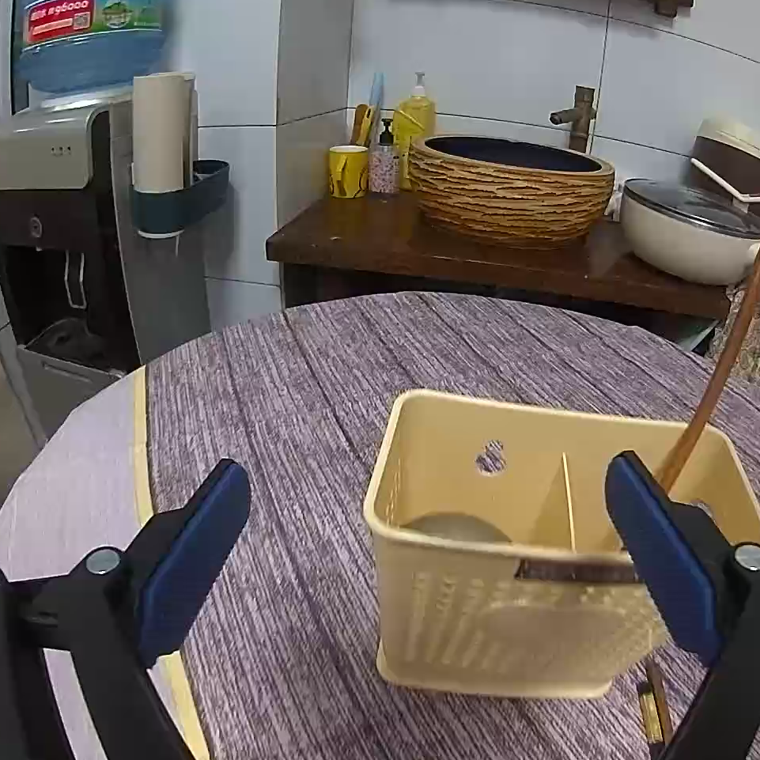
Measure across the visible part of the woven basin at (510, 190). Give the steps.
Physical size ≈ 34.4 cm
Edges: (408, 176), (604, 210)
Apparent size = √((604 − 408)² + (210 − 176)²) = 199 px
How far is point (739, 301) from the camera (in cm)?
71.8
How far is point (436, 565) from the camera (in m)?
0.138
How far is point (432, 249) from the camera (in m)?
0.772
